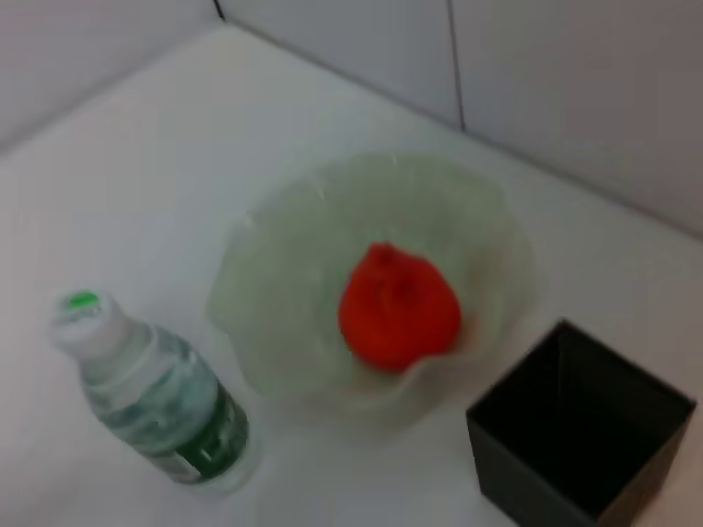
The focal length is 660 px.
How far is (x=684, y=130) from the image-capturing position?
0.414 metres

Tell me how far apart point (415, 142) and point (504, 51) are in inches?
5.30

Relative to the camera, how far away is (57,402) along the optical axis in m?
0.496

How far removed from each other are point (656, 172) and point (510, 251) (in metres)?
0.116

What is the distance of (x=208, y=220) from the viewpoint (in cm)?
59.2

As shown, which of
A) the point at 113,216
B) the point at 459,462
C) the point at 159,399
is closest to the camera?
the point at 159,399

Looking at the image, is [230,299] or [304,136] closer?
[230,299]

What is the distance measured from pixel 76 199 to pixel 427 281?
39.3 cm

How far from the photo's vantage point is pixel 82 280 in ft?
1.885

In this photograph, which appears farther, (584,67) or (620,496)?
(584,67)

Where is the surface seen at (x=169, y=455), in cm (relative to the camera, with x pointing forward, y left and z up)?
(36.6, 10.3, -10.4)

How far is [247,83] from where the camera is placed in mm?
722

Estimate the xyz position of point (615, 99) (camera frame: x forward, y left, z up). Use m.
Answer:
(0.440, -0.168, 0.109)

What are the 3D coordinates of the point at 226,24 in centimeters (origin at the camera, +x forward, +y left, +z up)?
(81.8, 16.1, 29.3)

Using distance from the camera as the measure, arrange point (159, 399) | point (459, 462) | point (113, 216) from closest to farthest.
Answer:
point (159, 399) → point (459, 462) → point (113, 216)

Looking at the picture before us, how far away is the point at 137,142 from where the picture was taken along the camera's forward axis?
69.3 centimetres

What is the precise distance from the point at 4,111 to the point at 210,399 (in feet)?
1.699

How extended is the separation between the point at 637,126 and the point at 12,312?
0.509 m

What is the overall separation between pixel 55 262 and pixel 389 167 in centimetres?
31.5

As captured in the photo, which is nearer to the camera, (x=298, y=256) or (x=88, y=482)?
(x=88, y=482)

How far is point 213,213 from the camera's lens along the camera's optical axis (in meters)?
0.596

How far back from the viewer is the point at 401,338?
411mm

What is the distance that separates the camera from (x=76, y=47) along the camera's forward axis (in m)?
0.734
